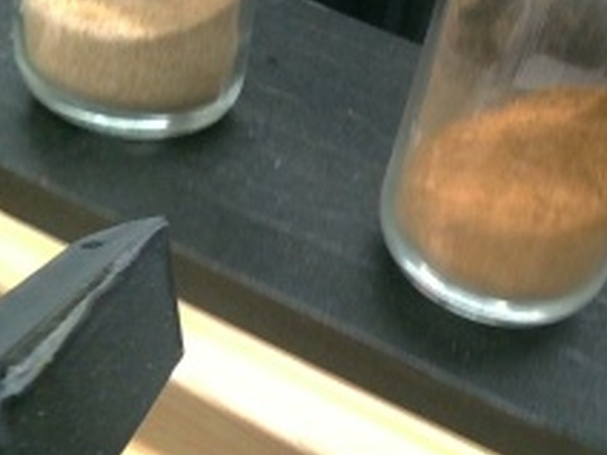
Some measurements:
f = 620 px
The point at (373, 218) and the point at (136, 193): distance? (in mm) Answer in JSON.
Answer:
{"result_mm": 52}
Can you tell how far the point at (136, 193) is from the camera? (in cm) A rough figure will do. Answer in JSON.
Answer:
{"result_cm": 14}
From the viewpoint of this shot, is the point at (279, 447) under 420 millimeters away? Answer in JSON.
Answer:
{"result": true}
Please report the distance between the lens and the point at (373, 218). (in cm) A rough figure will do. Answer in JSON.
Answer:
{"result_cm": 15}
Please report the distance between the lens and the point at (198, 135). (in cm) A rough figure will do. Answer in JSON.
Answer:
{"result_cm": 16}
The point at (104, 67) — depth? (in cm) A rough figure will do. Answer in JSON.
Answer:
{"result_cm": 15}
